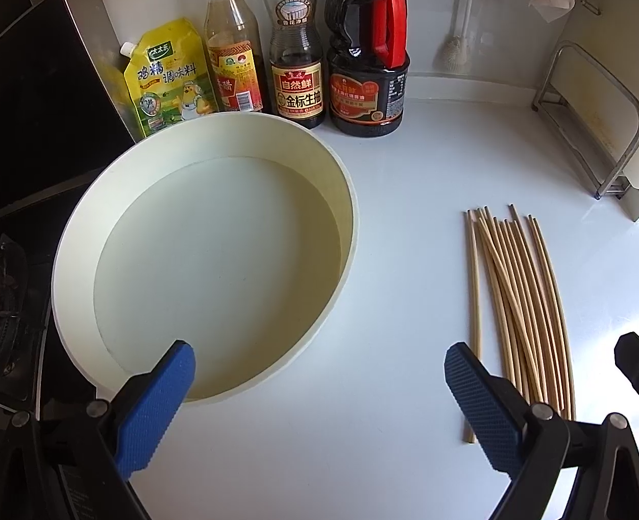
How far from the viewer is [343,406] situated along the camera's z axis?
23.4cm

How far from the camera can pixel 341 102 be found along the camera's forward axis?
348mm

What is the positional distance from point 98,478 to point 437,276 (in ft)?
0.960

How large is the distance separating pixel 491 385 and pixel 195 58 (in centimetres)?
45.1

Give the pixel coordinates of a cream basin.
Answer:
[342,200]

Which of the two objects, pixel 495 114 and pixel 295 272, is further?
pixel 495 114

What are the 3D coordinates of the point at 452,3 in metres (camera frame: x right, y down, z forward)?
(0.183, -0.350, 0.290)

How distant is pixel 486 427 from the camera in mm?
75

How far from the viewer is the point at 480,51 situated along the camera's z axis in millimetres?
351

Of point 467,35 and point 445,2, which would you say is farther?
point 467,35

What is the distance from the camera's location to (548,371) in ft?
0.740

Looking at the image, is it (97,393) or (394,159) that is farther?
(394,159)

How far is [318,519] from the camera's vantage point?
0.187 meters

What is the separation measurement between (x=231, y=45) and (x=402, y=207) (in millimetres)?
264

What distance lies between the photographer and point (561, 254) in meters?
0.285

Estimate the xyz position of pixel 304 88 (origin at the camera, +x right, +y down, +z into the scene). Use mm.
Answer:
(-18, -204, 332)

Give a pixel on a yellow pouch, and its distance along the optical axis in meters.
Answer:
[168,77], 0.344 meters

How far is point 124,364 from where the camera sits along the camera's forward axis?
22.9 centimetres

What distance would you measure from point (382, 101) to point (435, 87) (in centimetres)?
15.6
